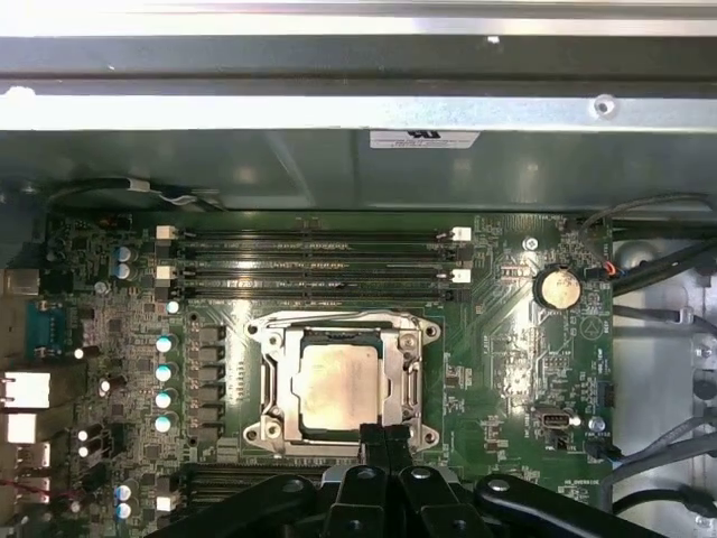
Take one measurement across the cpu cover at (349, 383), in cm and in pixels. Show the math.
True size: about 8.2 cm
Endpoints: (263, 382), (422, 384)
Size in pixels = sqrt((422 - 263)^2 + (384 - 382)^2) = 159 px
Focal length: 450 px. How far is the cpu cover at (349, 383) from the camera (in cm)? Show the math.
Distance from the camera = focal length * true size / size in pixels = 450 * 8.2 / 159 = 23.2 cm
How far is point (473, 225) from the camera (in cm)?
23.5
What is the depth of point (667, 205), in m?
0.22
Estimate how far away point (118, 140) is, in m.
0.14
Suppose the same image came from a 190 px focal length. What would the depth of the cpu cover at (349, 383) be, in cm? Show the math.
Distance from the camera = focal length * true size / size in pixels = 190 * 8.2 / 159 = 9.8 cm
